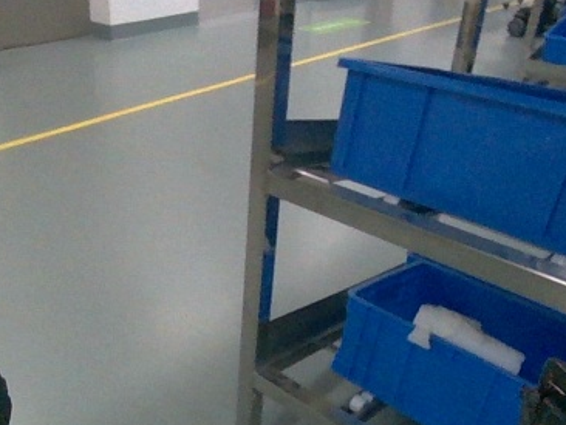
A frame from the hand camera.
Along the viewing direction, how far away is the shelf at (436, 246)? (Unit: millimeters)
approximately 828 millimeters
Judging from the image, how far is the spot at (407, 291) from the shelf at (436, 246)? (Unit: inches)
approximately 19.9 inches
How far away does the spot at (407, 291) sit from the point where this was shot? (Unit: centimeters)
approximately 131.7 centimeters
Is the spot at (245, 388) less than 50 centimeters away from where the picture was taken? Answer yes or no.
no
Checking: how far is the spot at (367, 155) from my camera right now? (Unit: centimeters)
approximately 93.2 centimeters
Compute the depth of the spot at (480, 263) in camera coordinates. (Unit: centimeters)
approximately 79.6 centimeters
